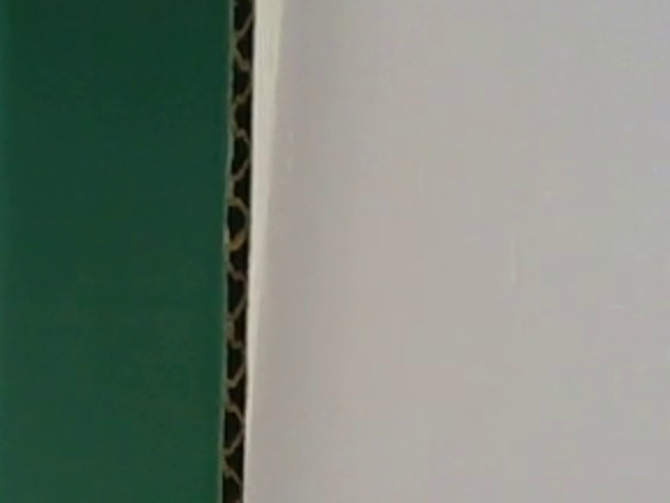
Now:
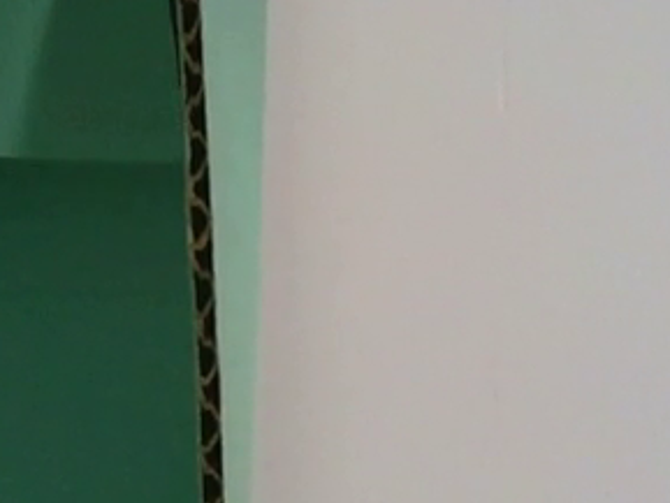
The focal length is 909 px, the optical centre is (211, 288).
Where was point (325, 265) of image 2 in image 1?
[337, 416]
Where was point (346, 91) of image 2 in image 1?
[371, 252]
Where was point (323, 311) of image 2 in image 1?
[330, 461]
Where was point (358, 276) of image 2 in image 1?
[367, 430]
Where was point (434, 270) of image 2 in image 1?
[442, 430]
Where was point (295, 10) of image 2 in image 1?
[329, 174]
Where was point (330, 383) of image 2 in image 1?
out of view
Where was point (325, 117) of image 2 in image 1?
[349, 274]
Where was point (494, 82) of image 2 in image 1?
[511, 256]
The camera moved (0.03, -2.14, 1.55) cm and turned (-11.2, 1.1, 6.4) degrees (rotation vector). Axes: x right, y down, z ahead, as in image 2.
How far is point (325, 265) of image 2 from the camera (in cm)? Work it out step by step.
Same point in image 1: (337, 416)
Lens distortion: small
With the camera's turn undone = (337, 416) rotated by (11.2, -1.1, -6.4) degrees = (322, 224)
Shift in y = 224 - 265 = -41 px
Pixels from centre = 224 - 288 = -64 px
Depth = (focal length * move down - pixels from centre * move ahead) / shift = (909 * (-2.14) - (-64) * 1.55) / (-41) = (-1945.26 - (-99.2)) / (-41) = -1846.06 / (-41) = 45.0 cm
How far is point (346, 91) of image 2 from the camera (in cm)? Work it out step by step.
Same point in image 1: (371, 252)
Lens distortion: small
With the camera's turn undone = (371, 252) rotated by (11.2, -1.1, -6.4) degrees = (342, 54)
Shift in y = 54 - 91 = -37 px
Pixels from centre = 54 - 288 = -234 px
Depth = (focal length * move down - pixels from centre * move ahead) / shift = (909 * (-2.14) - (-234) * 1.55) / (-37) = (-1945.26 - (-362.7)) / (-37) = -1582.56 / (-37) = 42.8 cm
